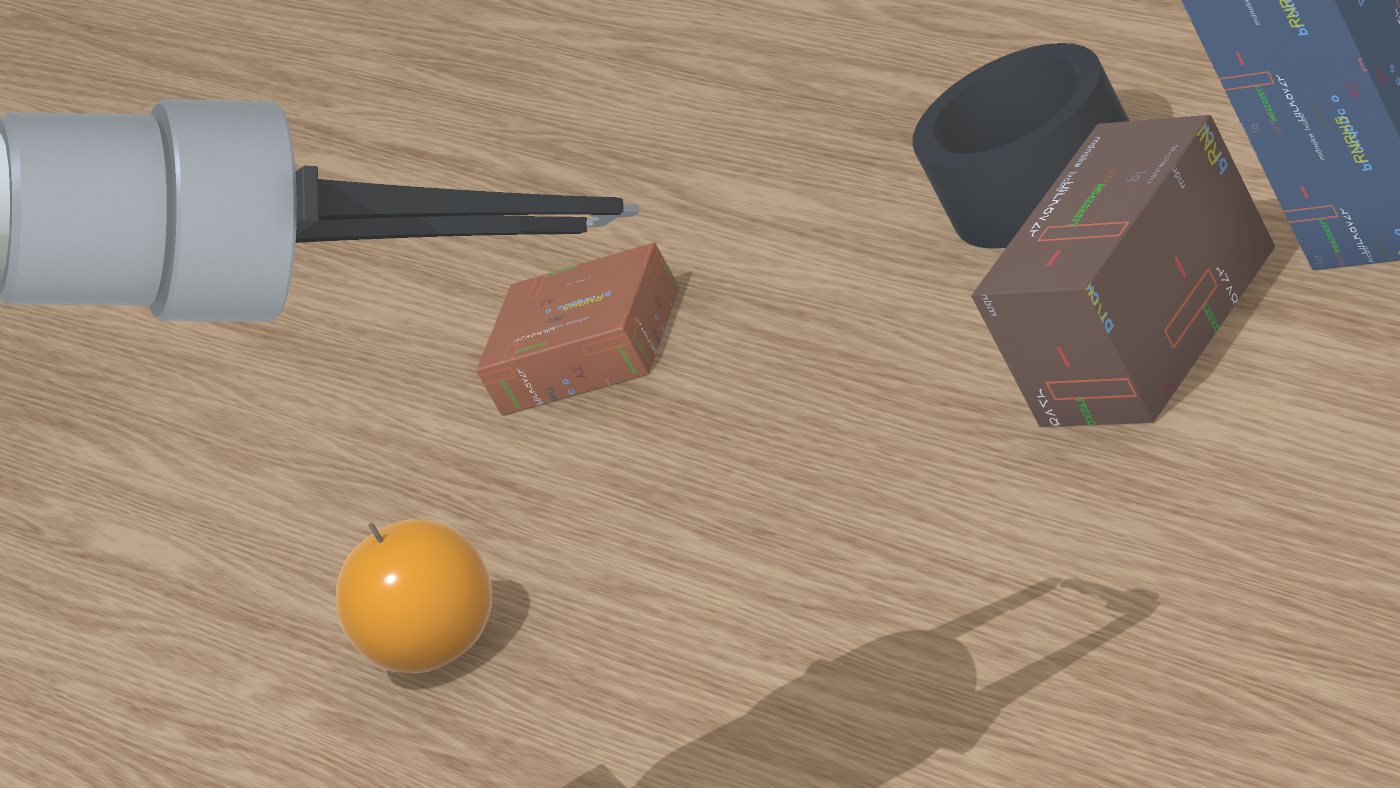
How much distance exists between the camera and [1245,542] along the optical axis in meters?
2.347

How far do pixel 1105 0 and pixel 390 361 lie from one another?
0.401m

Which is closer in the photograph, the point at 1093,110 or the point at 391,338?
the point at 1093,110

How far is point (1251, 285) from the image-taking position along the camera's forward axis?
2.513 metres

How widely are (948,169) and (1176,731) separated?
44.7cm

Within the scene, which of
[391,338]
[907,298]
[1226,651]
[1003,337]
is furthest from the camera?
[391,338]

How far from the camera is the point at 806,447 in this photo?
8.449ft

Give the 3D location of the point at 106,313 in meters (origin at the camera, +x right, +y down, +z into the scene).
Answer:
(-0.319, -0.043, 3.031)

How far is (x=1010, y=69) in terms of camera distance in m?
2.684

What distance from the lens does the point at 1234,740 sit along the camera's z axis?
2.235 metres

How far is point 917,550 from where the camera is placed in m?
2.459

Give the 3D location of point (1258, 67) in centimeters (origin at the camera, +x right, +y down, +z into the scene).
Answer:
(24.1, -14.1, 243.6)

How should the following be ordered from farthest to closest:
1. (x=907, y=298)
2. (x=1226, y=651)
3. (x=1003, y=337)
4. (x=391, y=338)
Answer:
1. (x=391, y=338)
2. (x=907, y=298)
3. (x=1003, y=337)
4. (x=1226, y=651)

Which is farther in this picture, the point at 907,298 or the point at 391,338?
the point at 391,338

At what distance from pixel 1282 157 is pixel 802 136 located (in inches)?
16.53

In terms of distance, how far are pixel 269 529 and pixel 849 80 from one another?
0.380 meters

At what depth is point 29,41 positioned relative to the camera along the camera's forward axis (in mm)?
3392

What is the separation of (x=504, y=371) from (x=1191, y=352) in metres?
0.391

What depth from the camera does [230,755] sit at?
2585 millimetres

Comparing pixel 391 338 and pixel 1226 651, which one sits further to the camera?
pixel 391 338

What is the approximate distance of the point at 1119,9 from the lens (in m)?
2.786

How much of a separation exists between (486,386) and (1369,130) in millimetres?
501

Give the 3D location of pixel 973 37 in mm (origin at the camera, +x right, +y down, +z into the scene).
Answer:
(137, -179, 2833)
